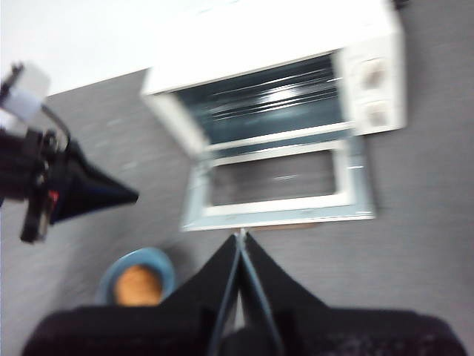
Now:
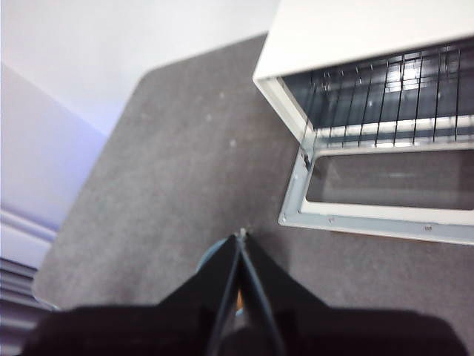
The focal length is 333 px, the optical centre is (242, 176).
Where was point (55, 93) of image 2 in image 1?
out of view
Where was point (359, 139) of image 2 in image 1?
[248, 148]
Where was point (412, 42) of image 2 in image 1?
[276, 59]
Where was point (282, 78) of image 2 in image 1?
[175, 93]
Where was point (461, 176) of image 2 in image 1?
[326, 170]
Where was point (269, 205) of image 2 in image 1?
[172, 217]
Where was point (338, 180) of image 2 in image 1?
[233, 185]
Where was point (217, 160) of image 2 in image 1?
hidden
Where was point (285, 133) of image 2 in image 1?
[181, 151]
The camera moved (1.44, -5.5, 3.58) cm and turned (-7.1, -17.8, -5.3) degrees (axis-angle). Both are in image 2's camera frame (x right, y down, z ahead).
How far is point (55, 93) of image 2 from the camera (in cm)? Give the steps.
In image 1: out of view, so can't triangulate
Depth ~ 141.3 cm
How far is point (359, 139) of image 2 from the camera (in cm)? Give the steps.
In image 1: (248, 148)
Lens distortion: small
Corrected for the turn = (248, 148) rotated by (7.1, 17.8, 5.3) degrees = (362, 108)
Disparity in y = 108 - 139 = -31 px
Pixels from centre = 108 - 176 = -68 px
Depth = (focal length * move down - pixels from centre * move ahead) / disparity = (333 * (-5.5) - (-68) * 3.58) / (-31) = (-1831.5 - (-243.44)) / (-31) = -1588.06 / (-31) = 51.2 cm
